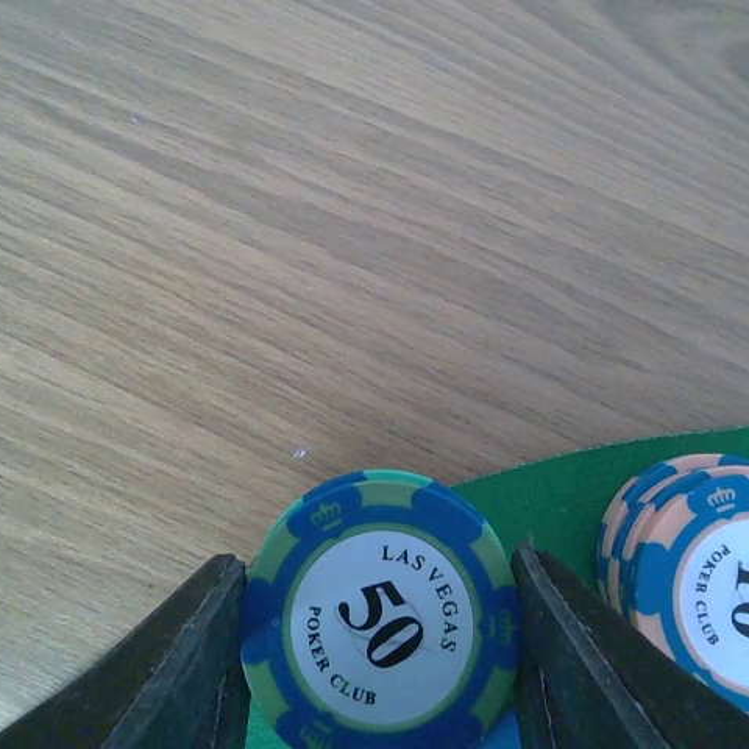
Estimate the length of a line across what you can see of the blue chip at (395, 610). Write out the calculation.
Physical span ~ 3.8 cm
Endpoints: (242, 610), (517, 610)
Apparent span = 517 - 242 = 275 px
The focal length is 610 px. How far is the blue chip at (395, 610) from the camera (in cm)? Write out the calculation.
Depth = focal length * physical span / apparent span = 610 * 3.8 / 275 = 8.4 cm
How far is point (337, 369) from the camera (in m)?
0.120
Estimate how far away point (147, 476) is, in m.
0.117
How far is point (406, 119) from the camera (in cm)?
12.9
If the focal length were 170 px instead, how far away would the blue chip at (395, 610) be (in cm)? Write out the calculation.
Depth = focal length * physical span / apparent span = 170 * 3.8 / 275 = 2.3 cm
